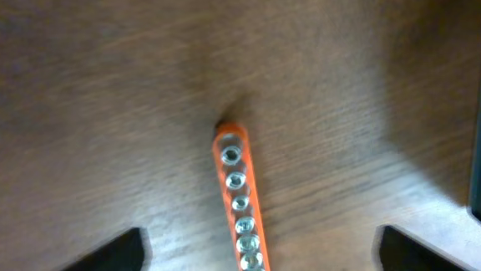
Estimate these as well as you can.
Question: Tell me the distance from the viewpoint to the orange socket rail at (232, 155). Report lengths in m.
Answer: 0.118

Question: How should I move, left or right, to get my gripper in line with the orange socket rail?
Answer: left

